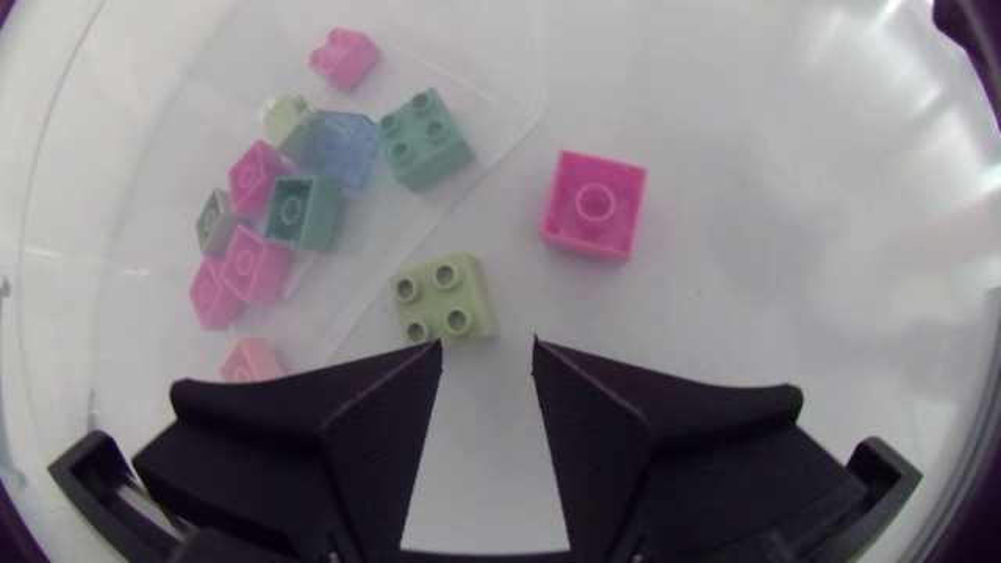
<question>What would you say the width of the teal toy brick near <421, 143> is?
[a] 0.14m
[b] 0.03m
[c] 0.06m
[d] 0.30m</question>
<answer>[b] 0.03m</answer>
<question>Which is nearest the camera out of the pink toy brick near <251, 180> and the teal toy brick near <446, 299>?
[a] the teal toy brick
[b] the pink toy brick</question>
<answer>[a] the teal toy brick</answer>
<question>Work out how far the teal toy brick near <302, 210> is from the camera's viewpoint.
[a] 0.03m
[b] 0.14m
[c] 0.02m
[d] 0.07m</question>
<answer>[b] 0.14m</answer>
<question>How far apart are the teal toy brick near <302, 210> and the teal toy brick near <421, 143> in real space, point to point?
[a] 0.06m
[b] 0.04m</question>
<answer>[a] 0.06m</answer>
